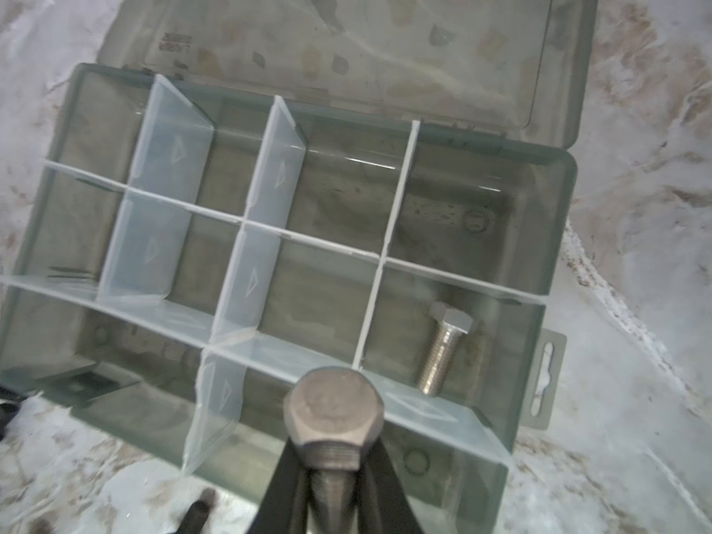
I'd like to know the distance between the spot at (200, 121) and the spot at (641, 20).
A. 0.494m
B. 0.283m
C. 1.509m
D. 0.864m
B
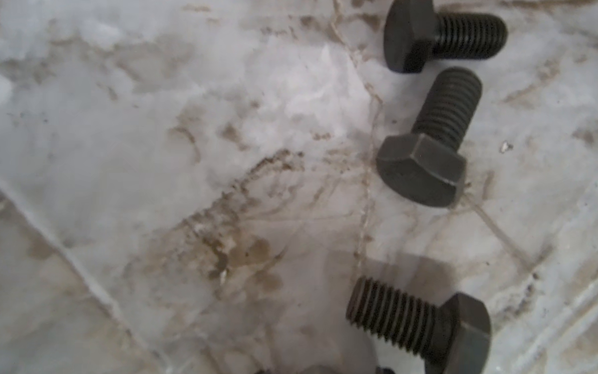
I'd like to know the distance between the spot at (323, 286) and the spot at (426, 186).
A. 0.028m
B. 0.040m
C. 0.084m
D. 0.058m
B
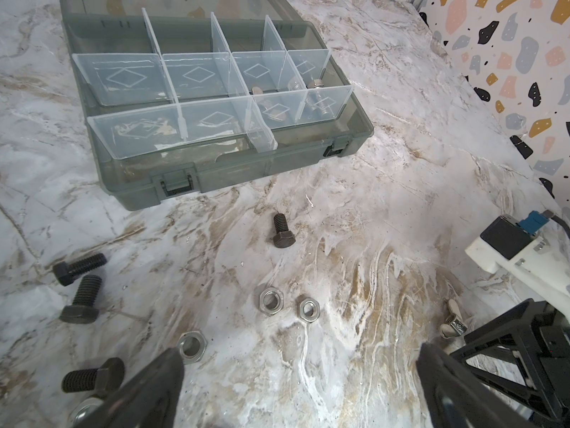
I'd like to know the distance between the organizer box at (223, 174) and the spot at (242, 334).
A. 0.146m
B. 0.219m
A
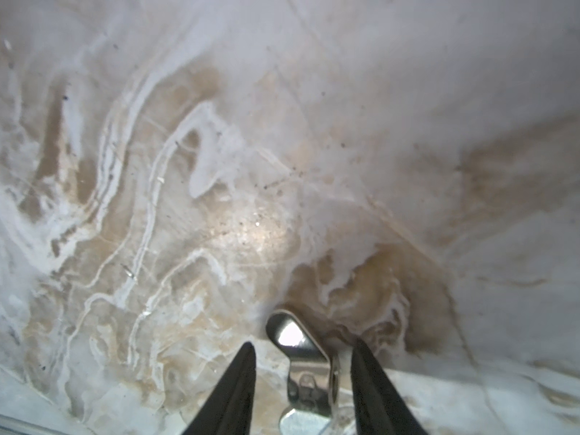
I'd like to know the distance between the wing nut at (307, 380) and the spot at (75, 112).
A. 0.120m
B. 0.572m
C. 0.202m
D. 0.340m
A
